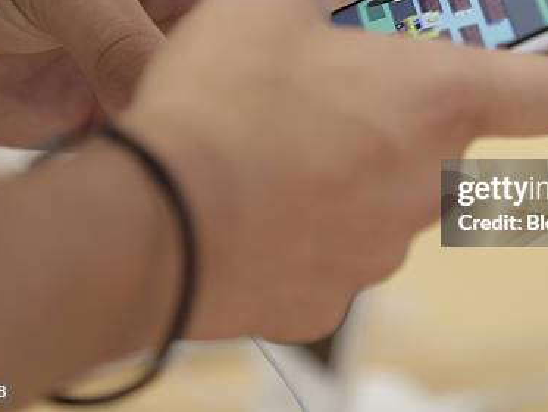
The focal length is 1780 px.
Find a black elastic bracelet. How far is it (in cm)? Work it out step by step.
Pixel: (185, 268)
Endpoints: (141, 386), (165, 168)
Span in pixels = √((165 − 141)² + (386 − 168)²) = 219 px
Real span ≈ 4.7 cm
Distance from the camera = focal length × real span ÷ span in pixels = 1780 × 4.7 ÷ 219 = 38.2 cm
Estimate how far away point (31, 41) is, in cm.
56.2
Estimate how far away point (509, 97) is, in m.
0.425
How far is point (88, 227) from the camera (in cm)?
38.1
